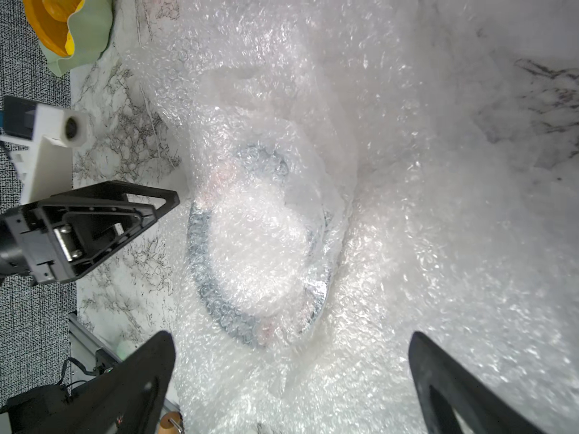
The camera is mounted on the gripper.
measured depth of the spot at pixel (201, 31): 30 cm
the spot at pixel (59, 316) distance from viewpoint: 65 cm
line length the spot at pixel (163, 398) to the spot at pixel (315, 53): 24 cm
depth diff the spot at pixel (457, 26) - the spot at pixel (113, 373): 8 cm
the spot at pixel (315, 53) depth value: 21 cm
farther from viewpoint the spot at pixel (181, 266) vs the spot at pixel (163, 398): the spot at pixel (181, 266)
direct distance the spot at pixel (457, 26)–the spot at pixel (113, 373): 24 cm
